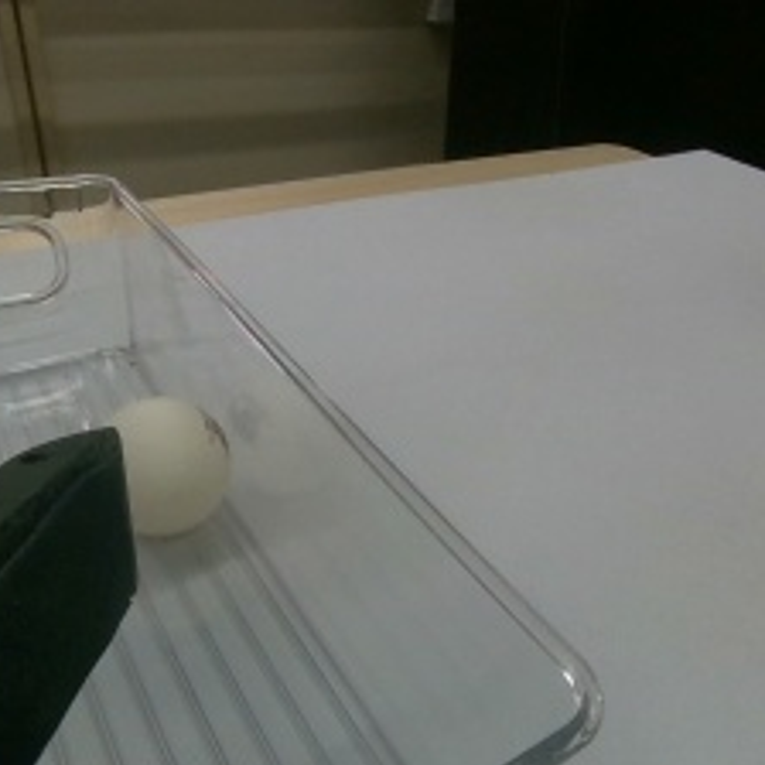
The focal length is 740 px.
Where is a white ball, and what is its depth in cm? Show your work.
Location: (175, 466)
Endpoints: (164, 398), (189, 532)
Apparent size = √((189 - 164)² + (532 - 398)²) = 136 px
True size ≈ 4.0 cm
Distance from the camera = focal length · true size / apparent size = 740 · 4.0 / 136 = 21.8 cm
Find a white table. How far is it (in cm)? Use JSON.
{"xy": [630, 343], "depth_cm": 35.7}
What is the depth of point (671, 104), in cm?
120.9
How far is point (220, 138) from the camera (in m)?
1.549
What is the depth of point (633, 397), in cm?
31.8
